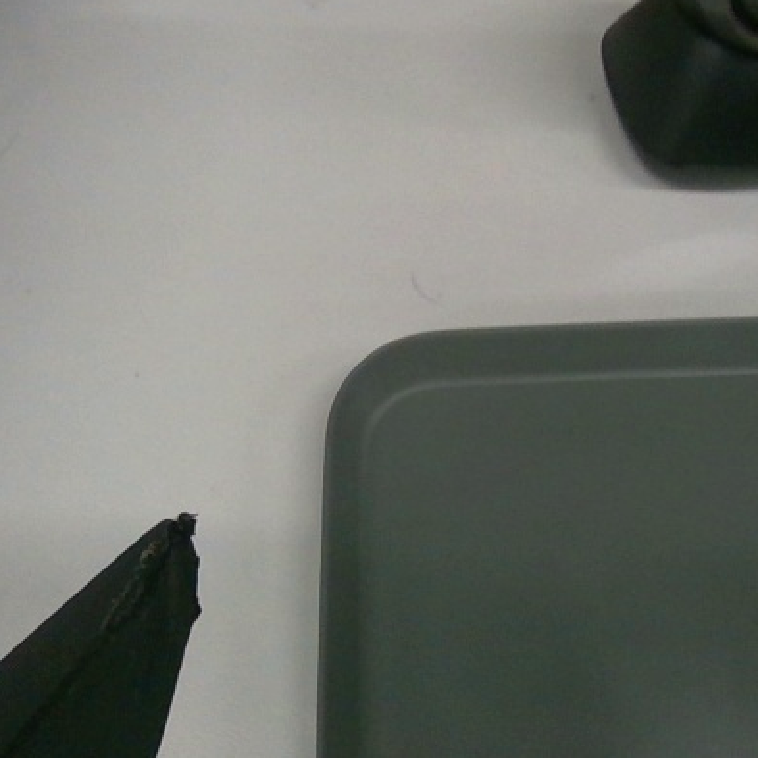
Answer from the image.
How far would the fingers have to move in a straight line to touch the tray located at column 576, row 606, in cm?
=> 11.7 centimeters
